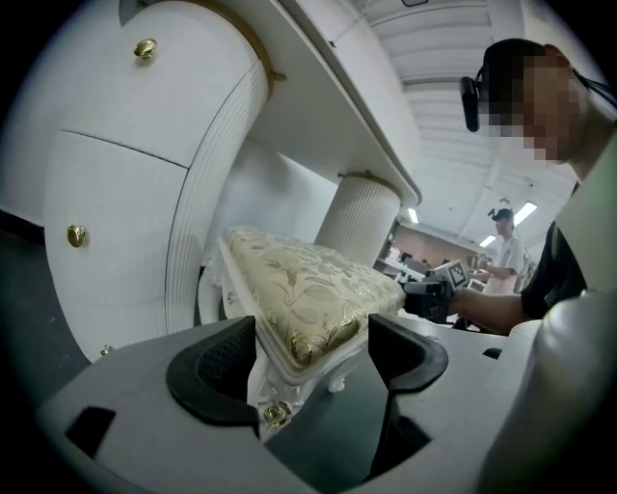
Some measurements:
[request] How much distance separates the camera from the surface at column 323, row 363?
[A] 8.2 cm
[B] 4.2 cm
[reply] A
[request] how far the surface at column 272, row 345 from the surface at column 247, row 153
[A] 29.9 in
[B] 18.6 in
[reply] B
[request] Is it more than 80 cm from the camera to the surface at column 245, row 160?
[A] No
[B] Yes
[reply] A
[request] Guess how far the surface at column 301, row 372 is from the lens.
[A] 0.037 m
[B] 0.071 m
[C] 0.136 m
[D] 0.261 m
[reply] B
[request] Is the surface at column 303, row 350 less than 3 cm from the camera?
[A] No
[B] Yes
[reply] A
